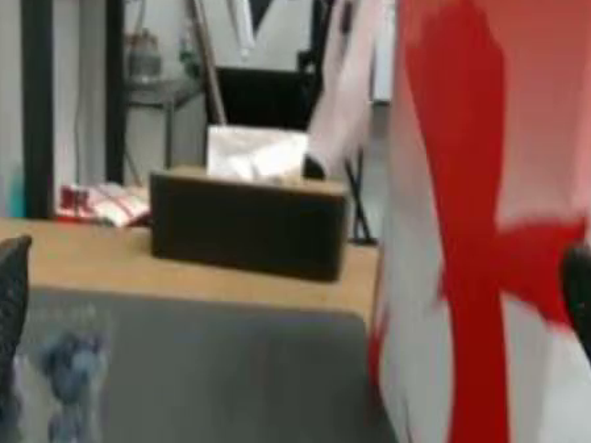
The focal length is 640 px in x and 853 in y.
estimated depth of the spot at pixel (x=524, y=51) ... 21.5 centimeters.
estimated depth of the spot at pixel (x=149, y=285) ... 65.8 centimeters.
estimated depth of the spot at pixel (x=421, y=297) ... 31.2 centimeters.
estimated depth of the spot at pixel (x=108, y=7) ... 139.6 centimeters.
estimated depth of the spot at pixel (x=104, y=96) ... 145.9 centimeters.
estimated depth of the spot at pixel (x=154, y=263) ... 72.1 centimeters.
